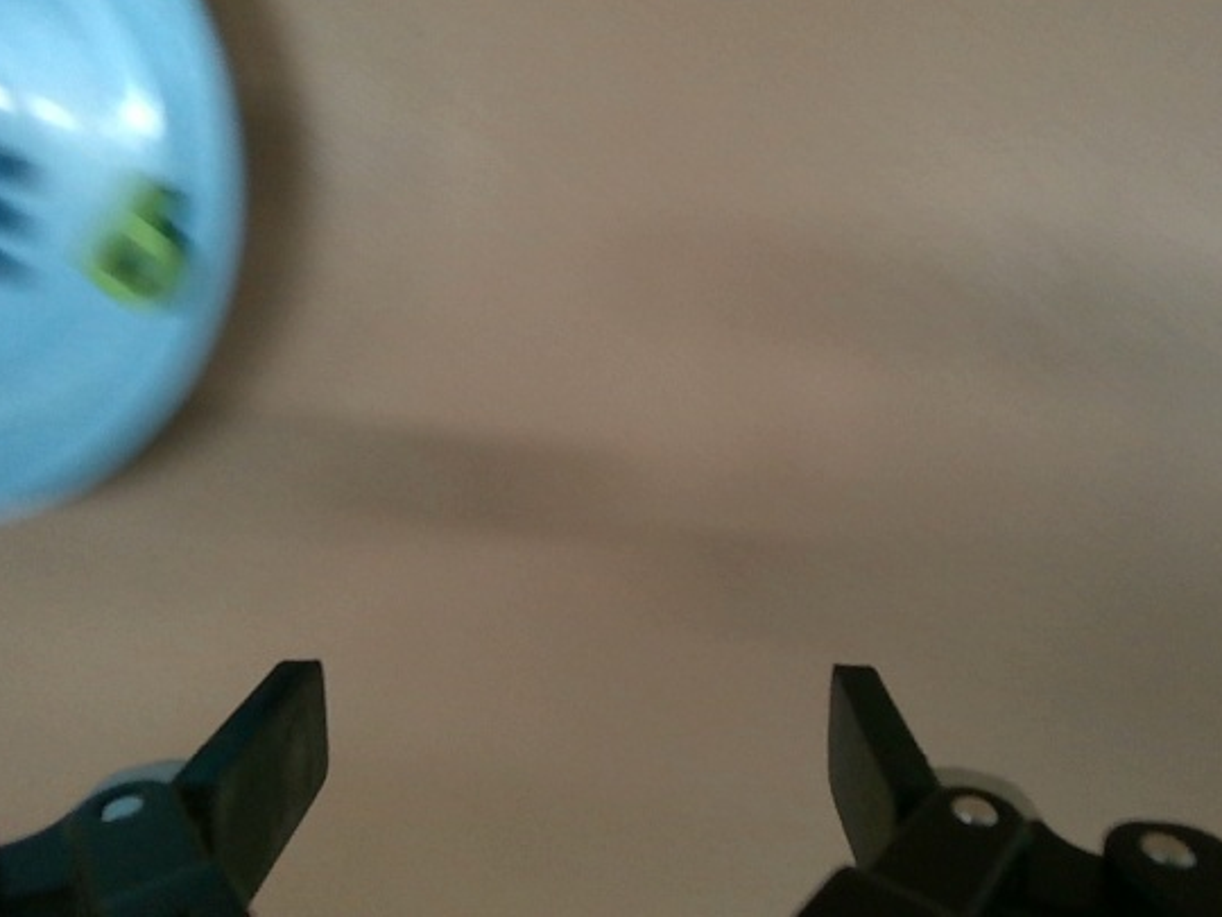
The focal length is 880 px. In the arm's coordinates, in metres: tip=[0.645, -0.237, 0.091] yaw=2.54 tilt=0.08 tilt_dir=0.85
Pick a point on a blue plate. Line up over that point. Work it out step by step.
Blue plate: at (37, 170)
Where the gripper would land: (599, 541)
Gap right in the picture ≈ -0.146 m
Gap up in the picture ≈ 0.108 m
Picture right, in the arm's axes = (cos(yaw), sin(yaw)) = (cos(2.54), sin(2.54)) = (-0.824, 0.566)
Picture up, in the arm's axes = (-sin(yaw), cos(yaw)) = (-0.566, -0.824)
Move = gap right × picture right + gap up × picture up = -0.146 × (-0.824, 0.566) + 0.108 × (-0.566, -0.824) = (0.059, -0.172) m
Target = tip + move = (0.645, -0.237) + (0.059, -0.172) = (0.704, -0.409) m
Length of the move = √(0.059² + (-0.172)²) = 0.182 m
Lined up before moving (within 0.02 m)? 0.182 ≥ 0.02, so no
